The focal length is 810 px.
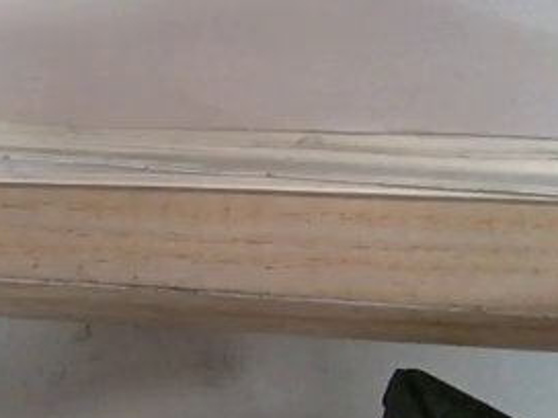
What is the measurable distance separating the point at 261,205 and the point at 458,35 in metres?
0.035

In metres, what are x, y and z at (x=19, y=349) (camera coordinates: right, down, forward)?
(-0.074, 0.040, 0.222)

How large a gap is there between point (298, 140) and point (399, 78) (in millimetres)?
16

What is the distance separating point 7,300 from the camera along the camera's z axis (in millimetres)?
104

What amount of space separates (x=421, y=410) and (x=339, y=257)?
0.137 ft

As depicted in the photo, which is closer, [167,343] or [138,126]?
[138,126]

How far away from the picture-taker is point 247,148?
104 millimetres

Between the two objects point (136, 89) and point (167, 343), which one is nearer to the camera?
point (136, 89)

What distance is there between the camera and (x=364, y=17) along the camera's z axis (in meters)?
0.116

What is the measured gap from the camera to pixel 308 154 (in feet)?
0.345

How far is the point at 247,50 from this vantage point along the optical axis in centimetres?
10.9

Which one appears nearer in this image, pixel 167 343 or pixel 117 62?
pixel 117 62

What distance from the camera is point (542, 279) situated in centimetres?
11.5

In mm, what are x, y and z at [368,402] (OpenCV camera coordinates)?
(25, 56, 237)

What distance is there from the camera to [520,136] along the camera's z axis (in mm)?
109

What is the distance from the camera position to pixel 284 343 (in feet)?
0.796

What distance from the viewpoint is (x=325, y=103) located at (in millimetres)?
106

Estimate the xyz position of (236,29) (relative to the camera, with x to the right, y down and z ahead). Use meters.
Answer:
(-0.006, -0.024, 0.110)

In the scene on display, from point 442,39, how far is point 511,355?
164mm

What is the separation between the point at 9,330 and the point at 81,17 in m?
0.142

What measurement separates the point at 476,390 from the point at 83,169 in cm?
17.8
